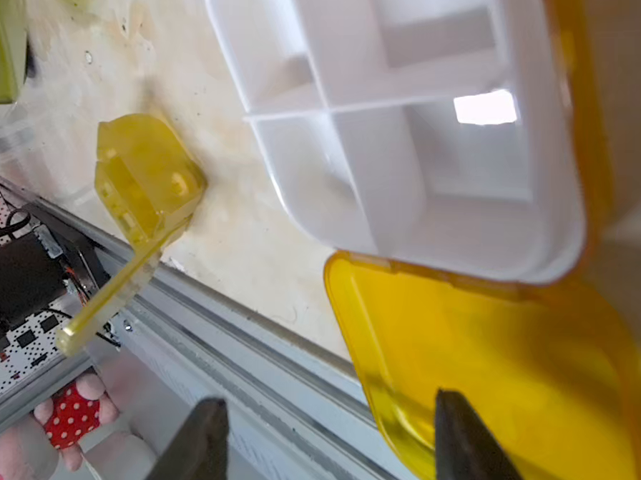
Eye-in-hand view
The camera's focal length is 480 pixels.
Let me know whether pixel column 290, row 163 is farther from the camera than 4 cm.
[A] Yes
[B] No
[A]

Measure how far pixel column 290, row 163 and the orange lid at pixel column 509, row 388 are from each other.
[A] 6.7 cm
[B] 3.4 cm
[A]

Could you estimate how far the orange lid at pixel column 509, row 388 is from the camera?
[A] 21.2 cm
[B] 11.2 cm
[B]

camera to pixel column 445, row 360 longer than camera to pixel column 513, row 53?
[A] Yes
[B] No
[A]

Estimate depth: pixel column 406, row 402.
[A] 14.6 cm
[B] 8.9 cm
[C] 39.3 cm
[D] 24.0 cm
[A]

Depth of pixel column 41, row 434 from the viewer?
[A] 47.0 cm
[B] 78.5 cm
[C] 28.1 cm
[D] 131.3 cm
[B]

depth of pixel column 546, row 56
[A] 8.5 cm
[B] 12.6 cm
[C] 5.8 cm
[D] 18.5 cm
[C]

